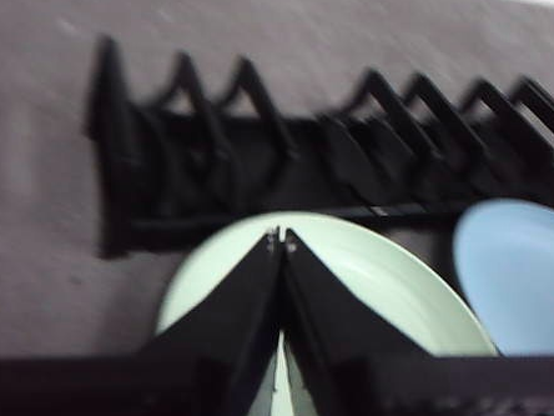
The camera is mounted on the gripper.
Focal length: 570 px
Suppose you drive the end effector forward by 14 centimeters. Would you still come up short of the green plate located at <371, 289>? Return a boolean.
true
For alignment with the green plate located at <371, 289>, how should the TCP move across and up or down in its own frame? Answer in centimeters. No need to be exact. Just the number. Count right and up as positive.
[6, -15]
